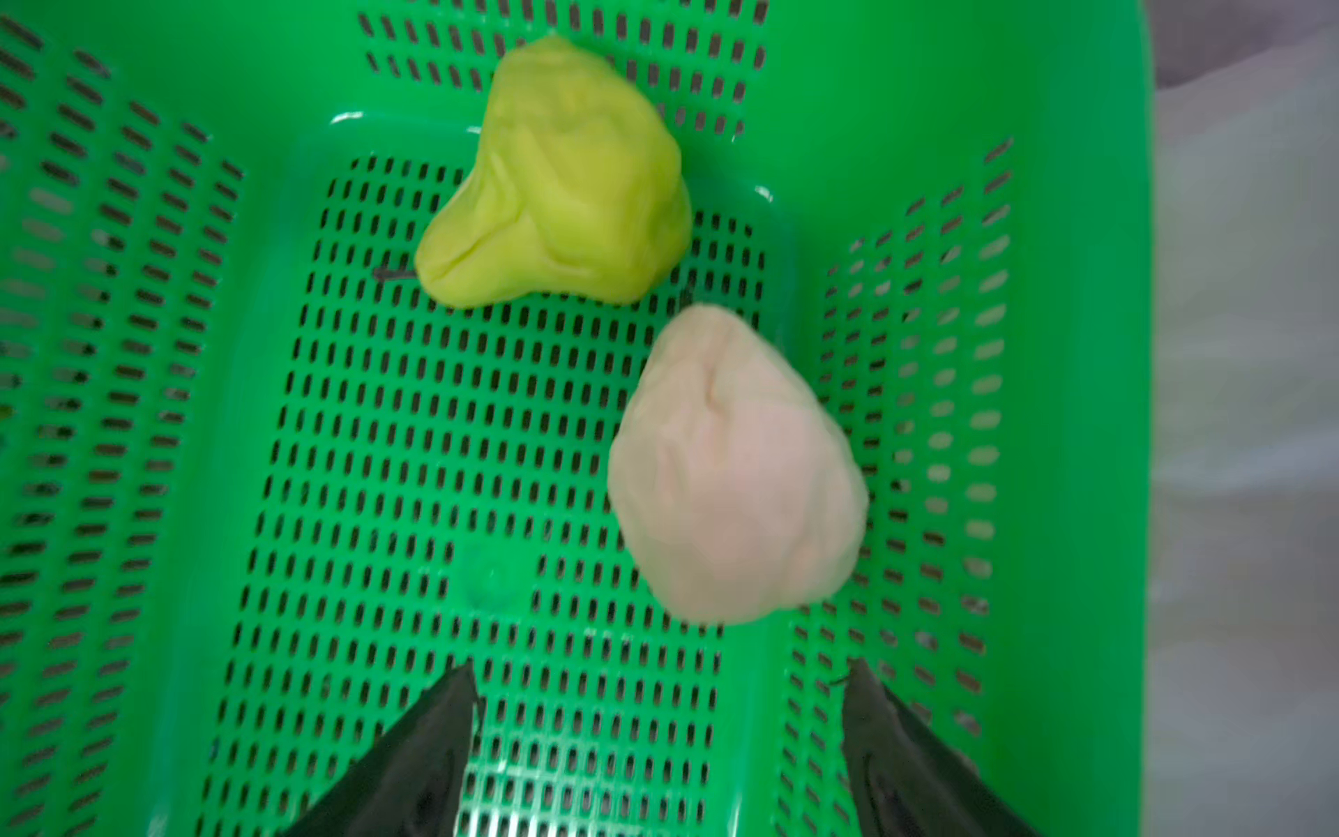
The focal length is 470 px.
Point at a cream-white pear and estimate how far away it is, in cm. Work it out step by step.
Location: (731, 464)
Endpoints: (618, 521), (829, 416)
Apparent size = √((829 - 618)² + (521 - 416)²) = 236 px
True size ≈ 6.1 cm
Distance = focal length · true size / apparent size = 470 · 6.1 / 236 = 12.1 cm
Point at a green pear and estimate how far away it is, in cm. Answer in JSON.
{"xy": [565, 182], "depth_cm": 12.6}
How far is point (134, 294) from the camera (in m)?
0.139
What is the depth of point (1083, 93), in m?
0.091
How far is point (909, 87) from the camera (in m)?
0.124
